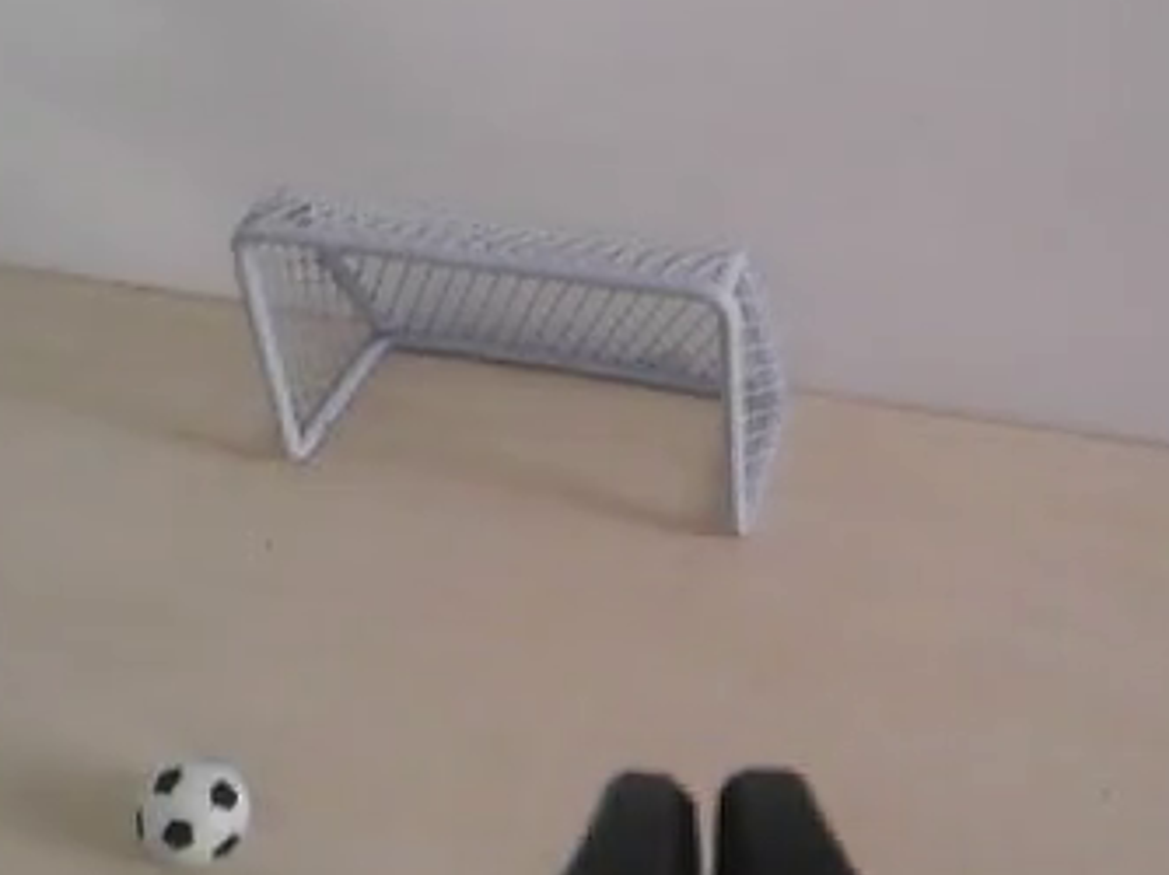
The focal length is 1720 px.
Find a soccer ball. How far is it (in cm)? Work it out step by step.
Location: (197, 813)
Edge pixels: (138, 813), (250, 813)
Size in pixels = 250 − 138 = 112 px
True size ≈ 3.5 cm
Distance from the camera = focal length × true size ÷ size in pixels = 1720 × 3.5 ÷ 112 = 53.8 cm
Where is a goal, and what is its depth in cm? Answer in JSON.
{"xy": [512, 348], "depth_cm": 76.8}
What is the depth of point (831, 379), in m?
0.744
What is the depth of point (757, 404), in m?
0.693
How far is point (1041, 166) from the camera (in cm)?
63.9
